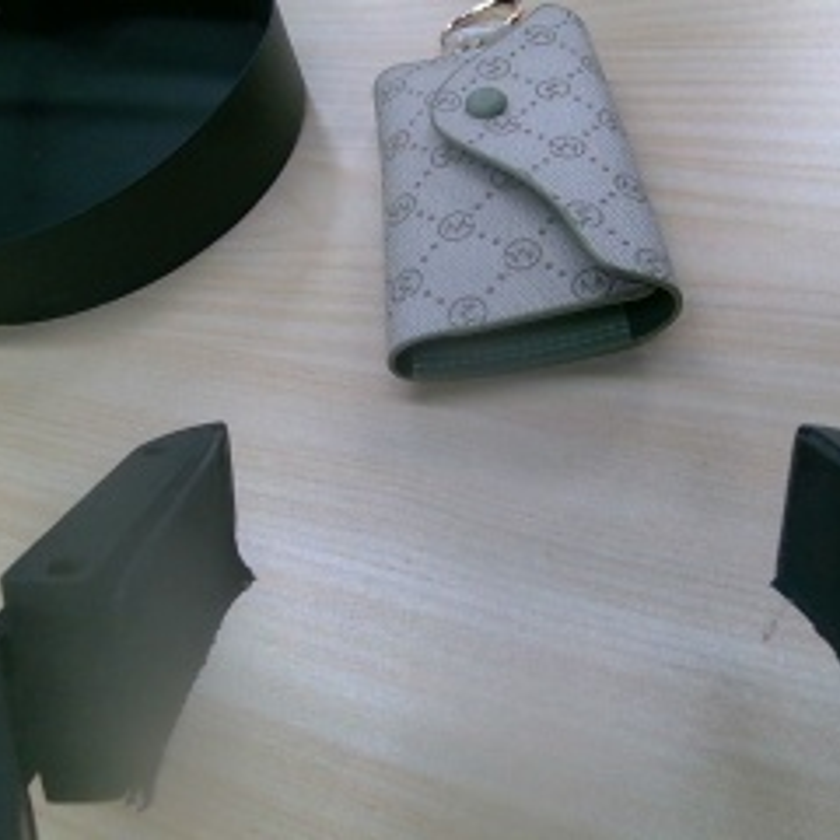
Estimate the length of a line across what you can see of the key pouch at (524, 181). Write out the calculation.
True size ≈ 6.1 cm
Edge pixels: (382, 204), (634, 165)
Apparent size = sqrt((634 - 382)^2 + (204 - 165)^2) = 255 px
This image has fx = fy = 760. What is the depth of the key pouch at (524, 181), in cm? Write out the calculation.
Depth = focal length * true size / apparent size = 760 * 6.1 / 255 = 18.2 cm
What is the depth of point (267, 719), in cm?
14.6
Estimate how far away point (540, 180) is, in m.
0.17
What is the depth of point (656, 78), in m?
0.22
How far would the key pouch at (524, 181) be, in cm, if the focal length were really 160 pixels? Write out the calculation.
Depth = focal length * true size / apparent size = 160 * 6.1 / 255 = 3.8 cm
